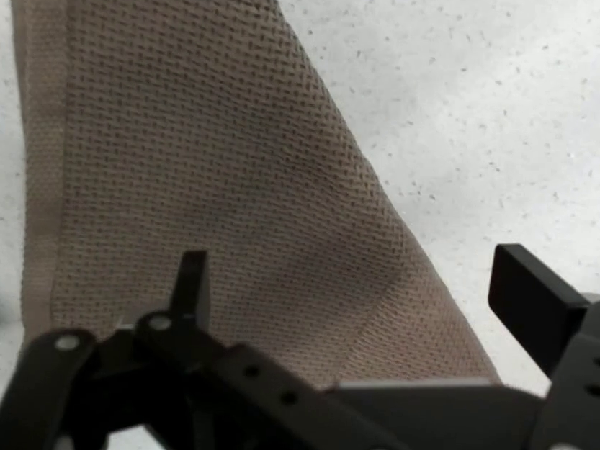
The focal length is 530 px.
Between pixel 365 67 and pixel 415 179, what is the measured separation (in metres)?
0.073

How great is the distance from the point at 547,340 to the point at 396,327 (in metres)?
0.181

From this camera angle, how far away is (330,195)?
269mm

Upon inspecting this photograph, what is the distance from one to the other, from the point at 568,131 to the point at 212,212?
205 mm

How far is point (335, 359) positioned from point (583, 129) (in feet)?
0.645

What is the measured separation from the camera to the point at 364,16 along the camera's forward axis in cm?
24.7

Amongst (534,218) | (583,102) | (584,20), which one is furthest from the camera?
(534,218)

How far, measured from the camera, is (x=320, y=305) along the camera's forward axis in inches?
12.27

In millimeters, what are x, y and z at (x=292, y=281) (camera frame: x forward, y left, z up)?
(298, 5, -32)

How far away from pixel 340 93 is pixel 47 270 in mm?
174

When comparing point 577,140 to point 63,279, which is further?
point 577,140

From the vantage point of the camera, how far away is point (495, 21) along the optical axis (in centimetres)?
26.5

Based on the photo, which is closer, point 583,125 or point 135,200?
point 135,200

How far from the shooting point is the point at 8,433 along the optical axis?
0.079m

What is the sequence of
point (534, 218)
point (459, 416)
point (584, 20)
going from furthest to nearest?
point (534, 218) > point (584, 20) > point (459, 416)

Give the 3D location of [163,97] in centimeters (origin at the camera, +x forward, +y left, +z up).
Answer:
(23.3, 6.2, 5.8)

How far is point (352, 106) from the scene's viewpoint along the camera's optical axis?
26.8cm

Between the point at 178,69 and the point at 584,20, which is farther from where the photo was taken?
the point at 584,20

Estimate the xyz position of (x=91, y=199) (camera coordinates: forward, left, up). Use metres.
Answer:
(0.247, 0.101, 0.013)

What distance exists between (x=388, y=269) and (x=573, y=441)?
8.68 inches

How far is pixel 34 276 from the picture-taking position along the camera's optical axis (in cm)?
26.0

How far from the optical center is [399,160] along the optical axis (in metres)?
0.290

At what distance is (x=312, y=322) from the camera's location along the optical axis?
317mm
